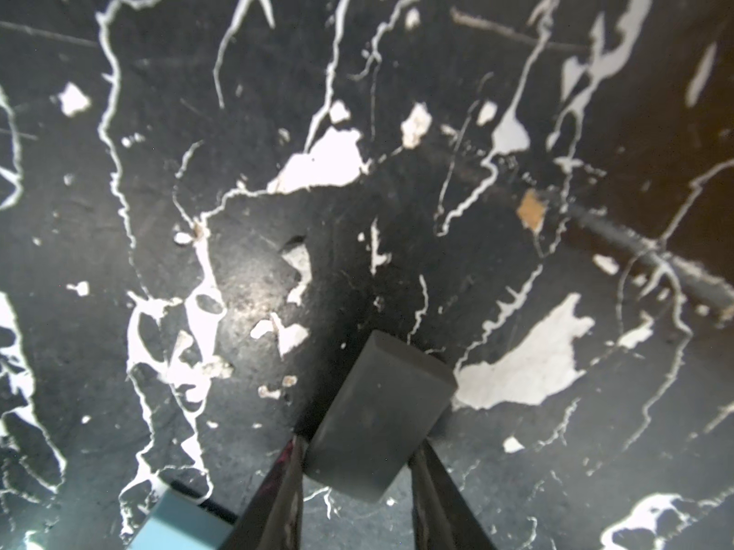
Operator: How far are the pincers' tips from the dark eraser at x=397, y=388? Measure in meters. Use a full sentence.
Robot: Right now, the dark eraser at x=397, y=388 is 0.030 m from the gripper tips.
